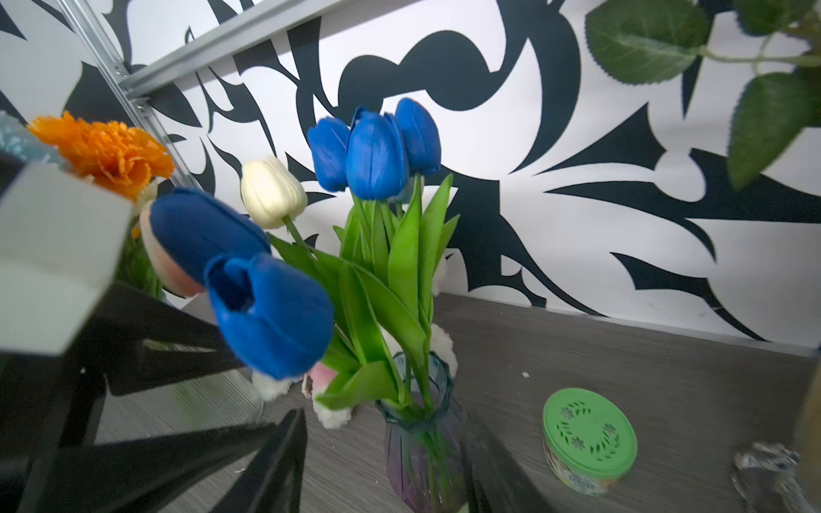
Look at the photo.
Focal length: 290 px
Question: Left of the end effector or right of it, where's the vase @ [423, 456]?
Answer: Right!

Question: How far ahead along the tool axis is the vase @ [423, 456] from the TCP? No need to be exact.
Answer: I'd say 8 cm.

